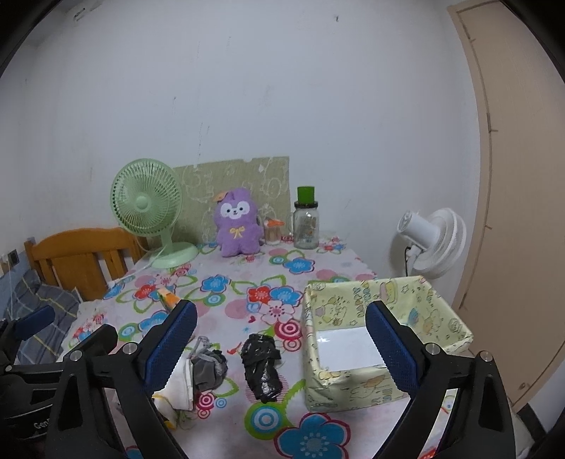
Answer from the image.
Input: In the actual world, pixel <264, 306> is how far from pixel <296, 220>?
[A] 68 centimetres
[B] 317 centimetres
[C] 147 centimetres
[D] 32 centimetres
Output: [D]
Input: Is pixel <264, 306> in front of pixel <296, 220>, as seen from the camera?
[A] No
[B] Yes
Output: [B]
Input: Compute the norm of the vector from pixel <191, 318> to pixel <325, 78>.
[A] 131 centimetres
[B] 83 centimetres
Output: [B]
